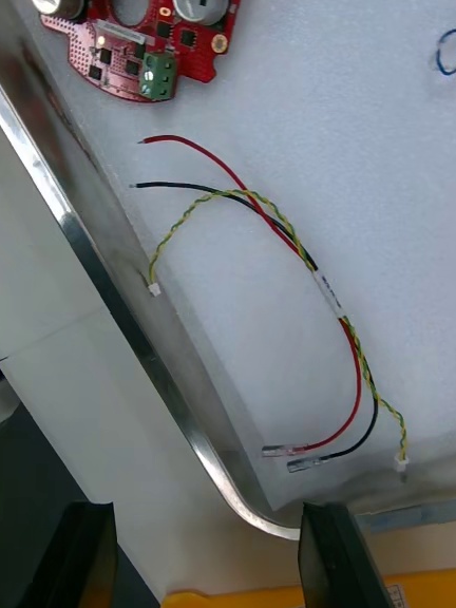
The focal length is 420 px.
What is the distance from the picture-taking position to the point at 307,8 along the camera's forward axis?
16.1 cm

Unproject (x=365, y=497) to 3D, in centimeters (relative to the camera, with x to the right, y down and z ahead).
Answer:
(6.8, 9.6, 20.5)

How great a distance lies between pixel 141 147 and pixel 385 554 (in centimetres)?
26.5

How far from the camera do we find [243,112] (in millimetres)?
178

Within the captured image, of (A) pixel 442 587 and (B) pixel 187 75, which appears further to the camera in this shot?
(A) pixel 442 587

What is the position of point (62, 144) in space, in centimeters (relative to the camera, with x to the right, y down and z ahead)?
(-7.7, -7.5, 19.2)

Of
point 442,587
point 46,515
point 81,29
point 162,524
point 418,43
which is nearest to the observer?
point 418,43

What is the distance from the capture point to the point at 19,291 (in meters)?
0.244

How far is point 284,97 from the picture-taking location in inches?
6.81

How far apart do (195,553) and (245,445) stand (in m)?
0.116

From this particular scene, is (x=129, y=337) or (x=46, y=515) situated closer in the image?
(x=129, y=337)

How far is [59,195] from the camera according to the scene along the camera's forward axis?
0.594 ft

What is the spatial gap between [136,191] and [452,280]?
14.8cm

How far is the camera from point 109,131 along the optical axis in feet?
0.641

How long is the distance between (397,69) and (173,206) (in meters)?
0.107

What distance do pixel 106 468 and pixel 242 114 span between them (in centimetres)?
23.3

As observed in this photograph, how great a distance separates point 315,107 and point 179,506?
0.807ft

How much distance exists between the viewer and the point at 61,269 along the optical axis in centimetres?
23.2

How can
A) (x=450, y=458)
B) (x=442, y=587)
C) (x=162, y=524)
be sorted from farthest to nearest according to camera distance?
(x=162, y=524) → (x=442, y=587) → (x=450, y=458)

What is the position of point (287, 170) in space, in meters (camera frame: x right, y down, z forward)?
(0.026, -0.058, 0.182)

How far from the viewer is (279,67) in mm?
170

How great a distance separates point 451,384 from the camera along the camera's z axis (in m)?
0.195

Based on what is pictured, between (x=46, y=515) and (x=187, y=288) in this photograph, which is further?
(x=46, y=515)
